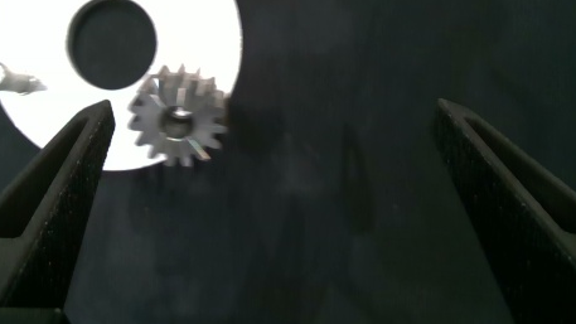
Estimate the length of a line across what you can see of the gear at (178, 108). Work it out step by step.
Actual size ≈ 3.8 cm
Endpoints: (178, 72), (178, 162)
Apparent size = 162 - 72 = 90 px
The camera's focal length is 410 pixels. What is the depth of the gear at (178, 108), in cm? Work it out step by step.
Depth = focal length × actual size / apparent size = 410 × 3.8 / 90 = 17.3 cm
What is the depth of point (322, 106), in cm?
22.2
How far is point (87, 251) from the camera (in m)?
0.230
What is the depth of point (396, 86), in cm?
22.0
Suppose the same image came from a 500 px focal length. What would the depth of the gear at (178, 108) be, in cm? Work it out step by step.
Depth = focal length × actual size / apparent size = 500 × 3.8 / 90 = 21.1 cm
